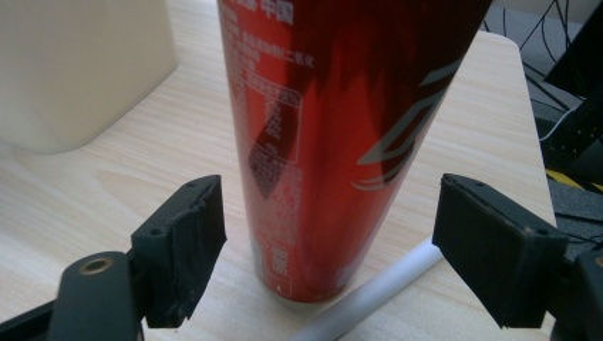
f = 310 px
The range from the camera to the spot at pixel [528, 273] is 6.7 cm.
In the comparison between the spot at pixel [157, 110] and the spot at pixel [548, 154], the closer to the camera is the spot at pixel [157, 110].
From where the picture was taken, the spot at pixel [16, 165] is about 19.2 cm away.
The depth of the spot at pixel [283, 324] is 14.4 cm.
